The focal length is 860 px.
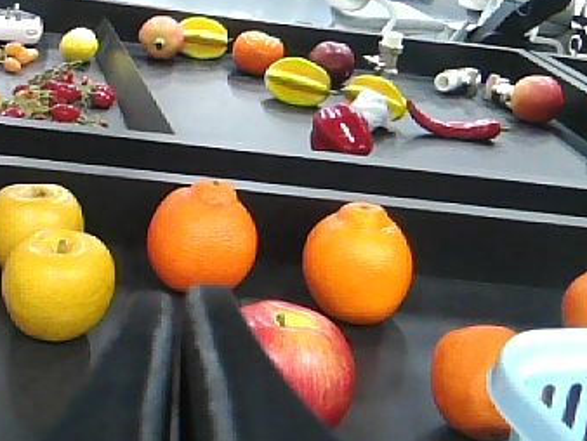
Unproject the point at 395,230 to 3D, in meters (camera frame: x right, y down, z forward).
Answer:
(0.085, 0.007, 0.754)

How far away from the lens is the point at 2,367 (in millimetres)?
595

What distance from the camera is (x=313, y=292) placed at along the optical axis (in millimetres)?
756

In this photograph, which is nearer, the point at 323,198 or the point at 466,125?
the point at 323,198

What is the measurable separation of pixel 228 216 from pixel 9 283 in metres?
0.192

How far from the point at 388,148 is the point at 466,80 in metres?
0.403

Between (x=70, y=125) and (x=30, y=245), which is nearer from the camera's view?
(x=30, y=245)

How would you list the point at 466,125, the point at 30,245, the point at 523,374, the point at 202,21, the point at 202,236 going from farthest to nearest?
the point at 202,21 → the point at 466,125 → the point at 202,236 → the point at 30,245 → the point at 523,374

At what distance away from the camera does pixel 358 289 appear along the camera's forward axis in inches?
28.74

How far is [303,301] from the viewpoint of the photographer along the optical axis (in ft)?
2.546

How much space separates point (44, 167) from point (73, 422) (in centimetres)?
71.2

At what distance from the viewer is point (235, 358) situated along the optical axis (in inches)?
3.79

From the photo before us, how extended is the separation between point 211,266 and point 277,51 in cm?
80.3

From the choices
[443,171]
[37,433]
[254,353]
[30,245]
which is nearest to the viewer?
[254,353]

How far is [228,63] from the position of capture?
1529 millimetres

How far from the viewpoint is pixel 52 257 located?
24.29 inches

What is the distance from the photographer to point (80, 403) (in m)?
0.086

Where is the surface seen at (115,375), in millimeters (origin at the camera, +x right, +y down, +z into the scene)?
(-19, 16, 91)

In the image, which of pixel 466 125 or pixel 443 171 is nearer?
pixel 443 171

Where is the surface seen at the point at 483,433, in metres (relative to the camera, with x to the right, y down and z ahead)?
(0.125, 0.141, 0.621)

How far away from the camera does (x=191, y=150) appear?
35.21 inches

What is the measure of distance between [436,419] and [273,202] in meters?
0.253

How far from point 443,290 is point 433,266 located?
0.029 metres
